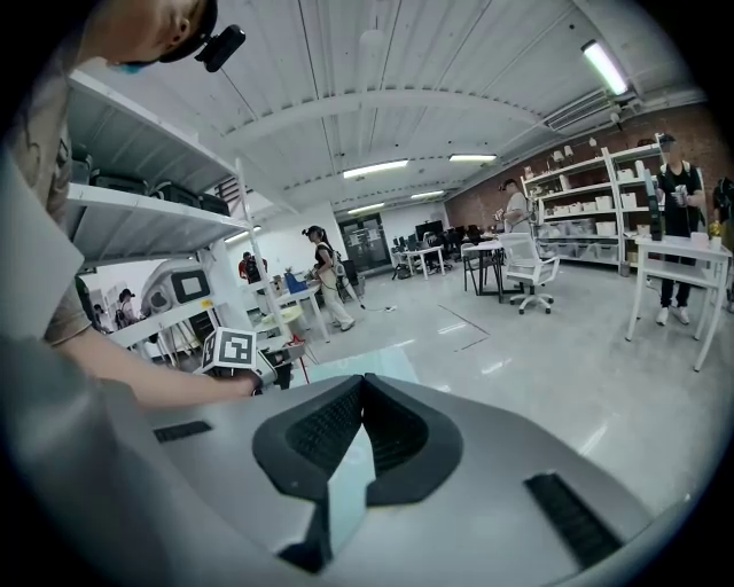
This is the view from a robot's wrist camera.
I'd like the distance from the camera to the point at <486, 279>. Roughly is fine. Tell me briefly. Estimated at 2.9 metres.
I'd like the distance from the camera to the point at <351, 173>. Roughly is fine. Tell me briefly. Estimated at 2.7 metres.
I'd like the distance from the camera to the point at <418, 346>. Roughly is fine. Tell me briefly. Estimated at 1.7 metres.
